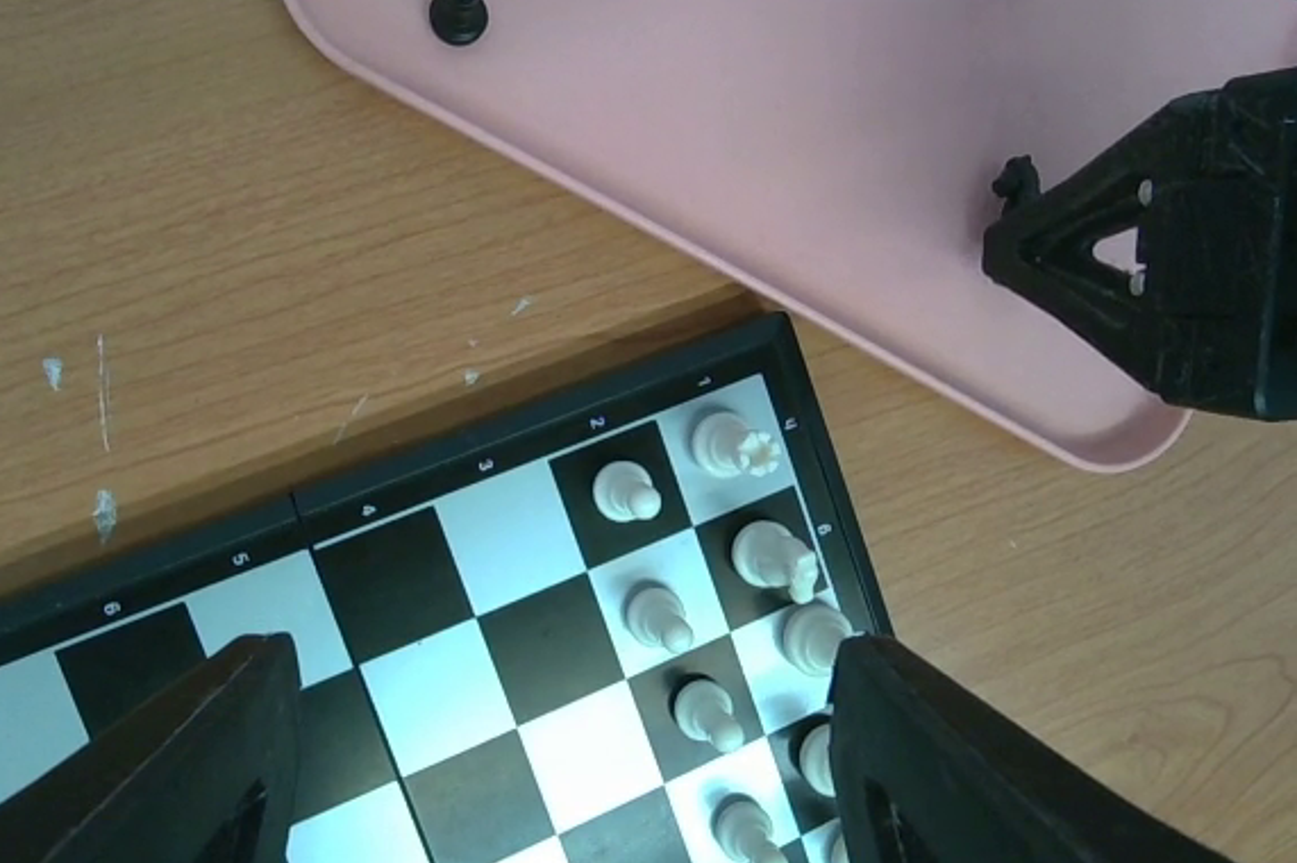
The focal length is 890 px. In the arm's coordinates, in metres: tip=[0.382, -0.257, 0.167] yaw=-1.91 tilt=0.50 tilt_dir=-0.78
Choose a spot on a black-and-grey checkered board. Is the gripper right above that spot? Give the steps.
Black-and-grey checkered board: at (496, 761)
Spot straight below the gripper: (447, 512)
Error right in the picture ≈ 0.013 m
Error up in the picture ≈ -0.066 m
Picture right, in the arm's axes = (cos(yaw), sin(yaw)) = (cos(-1.91), sin(-1.91)) = (-0.333, -0.943)
Picture up, in the arm's axes = (-sin(yaw), cos(yaw)) = (0.943, -0.333)
Move = error right × picture right + error up × picture up = 0.013 × (-0.333, -0.943) + (-0.066) × (0.943, -0.333) = (-0.067, 0.010) m
Goal = tip + move = (0.382, -0.257) + (-0.067, 0.010) = (0.315, -0.247) m
Length of the move = √((-0.067)² + 0.010²) = 0.068 m
Lined up (within 0.02 m)? 0.068 ≥ 0.02, so no
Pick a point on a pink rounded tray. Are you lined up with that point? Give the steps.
Pink rounded tray: at (784, 42)
Spot straight below the gripper: (447, 512)
Error right in the picture ≈ 0.100 m
Error up in the picture ≈ 0.135 m
Picture right, in the arm's axes = (cos(yaw), sin(yaw)) = (cos(-1.91), sin(-1.91)) = (-0.333, -0.943)
Picture up, in the arm's axes = (-sin(yaw), cos(yaw)) = (0.943, -0.333)
Move = error right × picture right + error up × picture up = 0.100 × (-0.333, -0.943) + 0.135 × (0.943, -0.333) = (0.094, -0.139) m
Goal = tip + move = (0.382, -0.257) + (0.094, -0.139) = (0.476, -0.396) m
Length of the move = √(0.094² + (-0.139)²) = 0.168 m
Lined up (within 0.02 m)? 0.168 ≥ 0.02, so no
